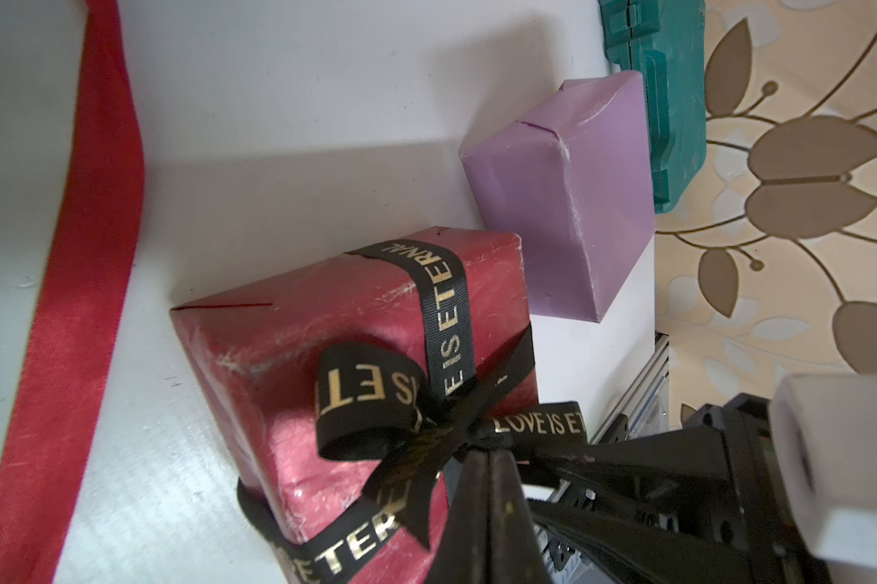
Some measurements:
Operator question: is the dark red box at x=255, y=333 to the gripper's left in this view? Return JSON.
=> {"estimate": true}
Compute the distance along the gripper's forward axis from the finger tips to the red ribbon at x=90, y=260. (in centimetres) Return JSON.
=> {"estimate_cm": 5}
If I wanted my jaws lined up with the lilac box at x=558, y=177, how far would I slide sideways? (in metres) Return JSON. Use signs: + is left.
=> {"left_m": -0.04}
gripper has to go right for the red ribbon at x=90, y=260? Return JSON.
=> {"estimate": false}
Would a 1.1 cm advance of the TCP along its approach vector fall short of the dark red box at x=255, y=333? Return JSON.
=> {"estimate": true}
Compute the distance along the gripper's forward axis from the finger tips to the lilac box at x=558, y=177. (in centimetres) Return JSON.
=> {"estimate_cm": 14}
